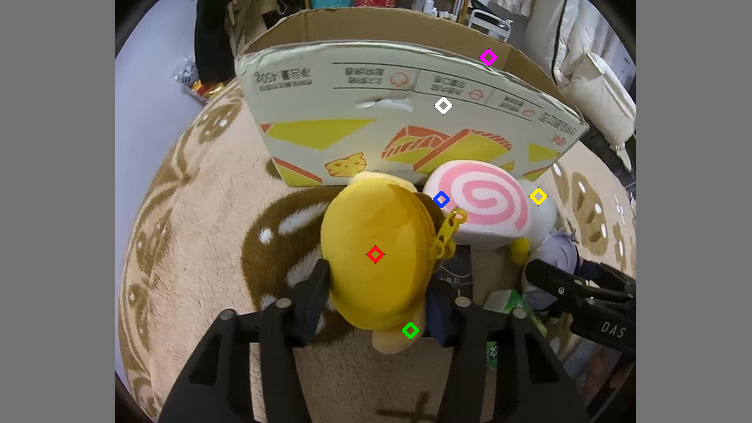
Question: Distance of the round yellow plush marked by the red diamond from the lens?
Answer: In this image, the depth of the round yellow plush marked by the red diamond is roughly 9.3 centimetres.

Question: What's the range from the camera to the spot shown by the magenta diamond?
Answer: The range from the camera to the spot shown by the magenta diamond is 15.5 centimetres.

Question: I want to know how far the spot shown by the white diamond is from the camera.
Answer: The image puts the spot shown by the white diamond at a depth of 8.5 centimetres.

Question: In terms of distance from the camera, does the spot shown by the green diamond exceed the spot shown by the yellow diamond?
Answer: no

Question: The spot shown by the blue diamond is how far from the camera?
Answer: The spot shown by the blue diamond lies at roughly 11.1 centimetres from the camera.

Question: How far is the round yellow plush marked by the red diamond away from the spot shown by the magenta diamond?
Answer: A string stretched from the round yellow plush marked by the red diamond to the spot shown by the magenta diamond would measure 25.1 centimetres.

